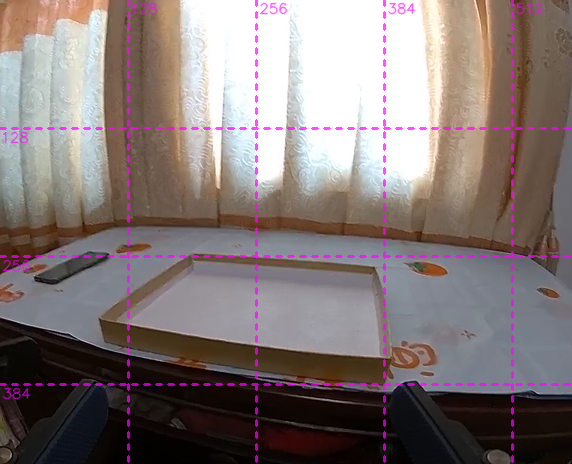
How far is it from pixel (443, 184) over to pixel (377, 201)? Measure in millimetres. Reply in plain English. Estimated: 154mm.
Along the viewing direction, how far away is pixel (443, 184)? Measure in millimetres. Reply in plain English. I'd say 680mm.
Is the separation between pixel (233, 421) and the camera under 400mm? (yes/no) yes
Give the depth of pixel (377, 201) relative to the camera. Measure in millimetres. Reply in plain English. Looks like 726mm.
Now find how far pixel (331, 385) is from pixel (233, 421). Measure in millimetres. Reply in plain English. My estimate is 98mm.
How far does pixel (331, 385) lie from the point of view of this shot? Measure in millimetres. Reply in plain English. It's roughly 259mm from the lens.
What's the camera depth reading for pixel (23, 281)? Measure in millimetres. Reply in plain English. 461mm or so.
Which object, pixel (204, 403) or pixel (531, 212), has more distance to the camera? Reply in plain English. Pixel (531, 212) lies farther out.
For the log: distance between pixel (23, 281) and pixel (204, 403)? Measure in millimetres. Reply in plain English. I'd say 425mm.
